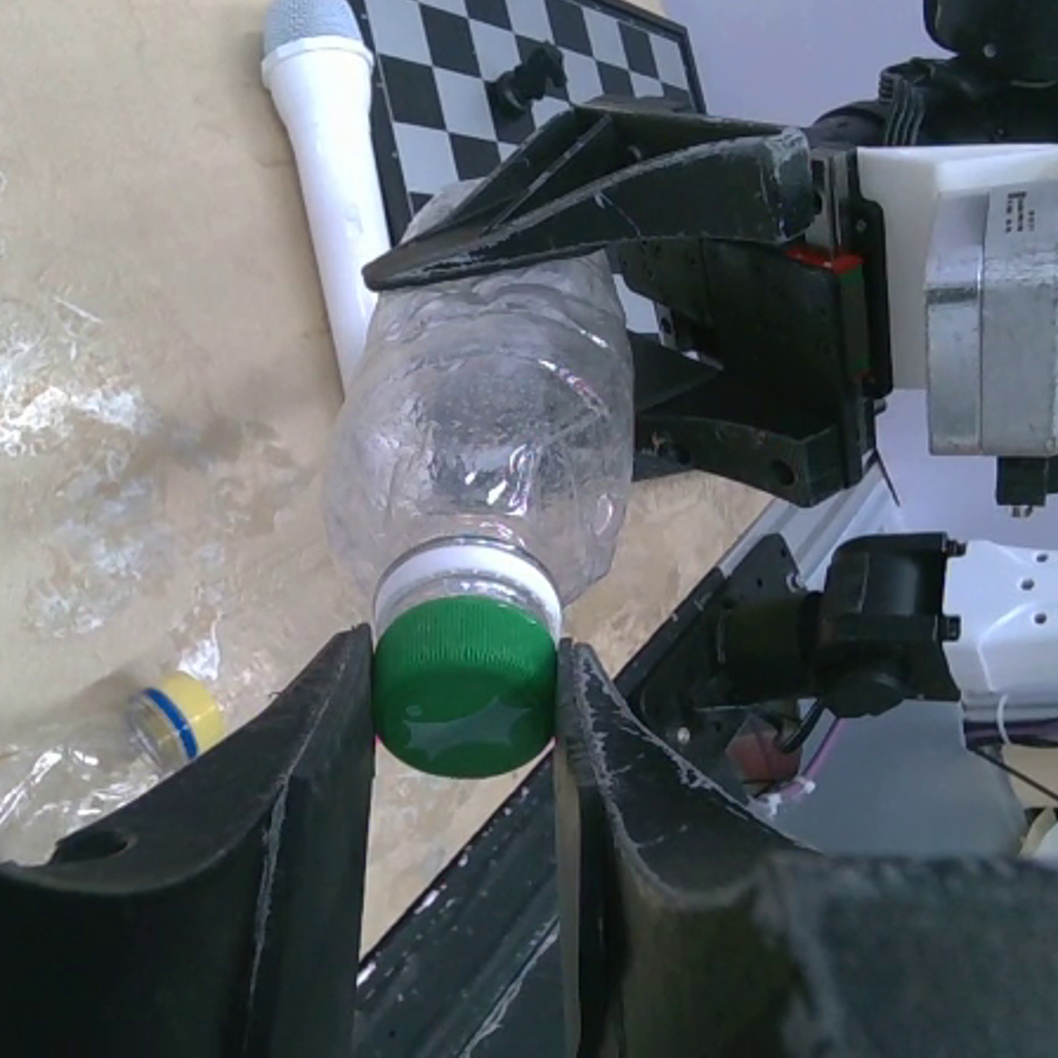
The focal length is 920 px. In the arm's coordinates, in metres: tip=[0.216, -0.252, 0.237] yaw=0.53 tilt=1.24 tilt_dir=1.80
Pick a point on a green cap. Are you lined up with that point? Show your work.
Green cap: pixel (464, 667)
Where the gripper would land if lowered straight down: (42, 713)
Gap right in the image ≈ -0.009 m, ignoring height (the point only appears right of the landing spot because of the viewpoint)
Gap up in the image ≈ -0.004 m
Image right, in the arm's axes = (cos(yaw), sin(yaw)) = (cos(0.53), sin(0.53)) = (0.863, 0.506)
Image up, in the arm's axes = (-sin(yaw), cos(yaw)) = (-0.506, 0.863)
Move = gap right * image right + gap up * image up = -0.009 * (0.863, 0.506) + (-0.004) * (-0.506, 0.863) = (-0.006, -0.008) m
Target = tip + move = (0.216, -0.252) + (-0.006, -0.008) = (0.210, -0.260) m
Distance to move = sqrt((-0.006)^2 + (-0.008)^2) = 0.010 m
Lined up (within 0.02 m)? 0.010 < 0.02, so yes
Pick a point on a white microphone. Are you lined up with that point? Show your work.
White microphone: pixel (317, 60)
Where the gripper would land if lowered straight down: (42, 713)
Gap right in the image ≈ 0.060 m
Gap up in the image ≈ 0.273 m
Image right, in the arm's axes = (cos(yaw), sin(yaw)) = (cos(0.53), sin(0.53)) = (0.863, 0.506)
Image up, in the arm's axes = (-sin(yaw), cos(yaw)) = (-0.506, 0.863)
Move = gap right * image right + gap up * image up = 0.060 * (0.863, 0.506) + 0.273 * (-0.506, 0.863) = (-0.086, 0.266) m
Target = tip + move = (0.216, -0.252) + (-0.086, 0.266) = (0.130, 0.014) m
Distance to move = sqrt((-0.086)^2 + 0.266^2) = 0.280 m
Lined up (within 0.02 m)? 0.280 >= 0.02, so no
